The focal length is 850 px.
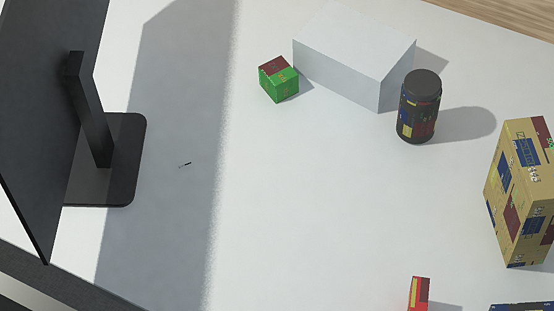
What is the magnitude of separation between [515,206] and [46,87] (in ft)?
2.543

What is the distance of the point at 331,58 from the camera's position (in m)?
1.654

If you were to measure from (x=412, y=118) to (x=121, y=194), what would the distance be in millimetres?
558

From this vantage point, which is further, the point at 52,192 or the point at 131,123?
the point at 131,123

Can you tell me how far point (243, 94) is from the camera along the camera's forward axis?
173.4cm

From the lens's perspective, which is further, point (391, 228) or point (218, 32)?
point (218, 32)

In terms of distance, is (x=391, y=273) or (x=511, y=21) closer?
(x=391, y=273)

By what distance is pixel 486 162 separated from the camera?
1.618 m

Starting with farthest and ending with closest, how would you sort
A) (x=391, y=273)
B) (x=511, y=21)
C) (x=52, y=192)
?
(x=511, y=21) > (x=391, y=273) > (x=52, y=192)

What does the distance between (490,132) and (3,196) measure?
93.9 cm

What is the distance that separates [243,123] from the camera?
1690 millimetres

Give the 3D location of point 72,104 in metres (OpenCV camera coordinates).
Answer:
(-0.351, -0.088, 1.465)

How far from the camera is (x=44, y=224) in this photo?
1.329 metres

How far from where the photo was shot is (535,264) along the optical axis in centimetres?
148.8

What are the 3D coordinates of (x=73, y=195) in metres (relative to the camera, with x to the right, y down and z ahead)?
(-0.379, 0.076, 1.591)

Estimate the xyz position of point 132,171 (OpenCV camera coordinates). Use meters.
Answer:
(-0.274, 0.031, 1.619)

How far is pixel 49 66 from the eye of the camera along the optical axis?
4.384 ft

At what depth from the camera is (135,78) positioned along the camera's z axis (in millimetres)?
1768

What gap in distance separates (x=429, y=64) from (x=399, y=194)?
0.331 metres

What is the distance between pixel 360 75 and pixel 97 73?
1.819 ft

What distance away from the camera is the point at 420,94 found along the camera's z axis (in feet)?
5.026

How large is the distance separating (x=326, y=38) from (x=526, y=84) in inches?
16.45

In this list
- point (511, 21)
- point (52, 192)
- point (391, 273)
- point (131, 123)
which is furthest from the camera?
point (511, 21)
